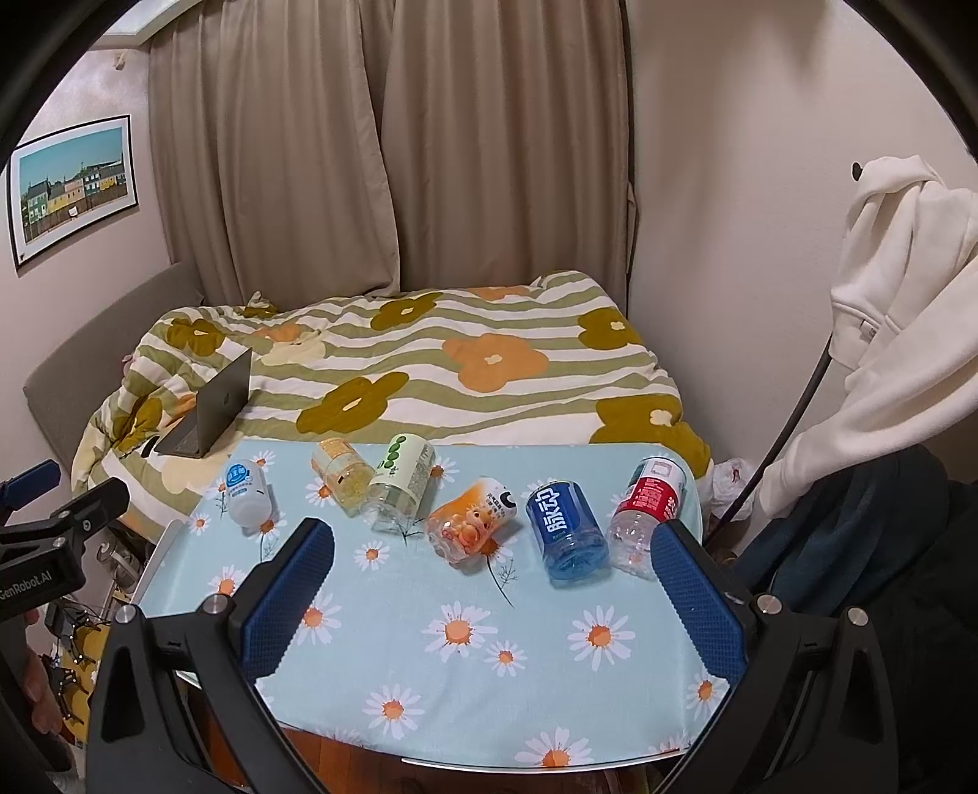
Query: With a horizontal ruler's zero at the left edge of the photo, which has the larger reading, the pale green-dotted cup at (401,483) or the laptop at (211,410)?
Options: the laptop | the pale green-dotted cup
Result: the pale green-dotted cup
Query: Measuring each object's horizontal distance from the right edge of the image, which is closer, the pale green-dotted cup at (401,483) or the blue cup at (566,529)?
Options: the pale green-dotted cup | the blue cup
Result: the blue cup
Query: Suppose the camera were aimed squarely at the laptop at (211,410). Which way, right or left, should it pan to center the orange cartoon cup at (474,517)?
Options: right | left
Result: right
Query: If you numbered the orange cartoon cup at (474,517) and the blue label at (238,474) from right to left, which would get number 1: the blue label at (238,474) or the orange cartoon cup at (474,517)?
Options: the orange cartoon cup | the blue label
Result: the orange cartoon cup
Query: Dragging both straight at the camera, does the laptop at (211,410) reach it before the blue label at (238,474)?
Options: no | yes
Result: no
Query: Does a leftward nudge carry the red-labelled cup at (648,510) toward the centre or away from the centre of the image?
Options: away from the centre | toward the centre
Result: toward the centre
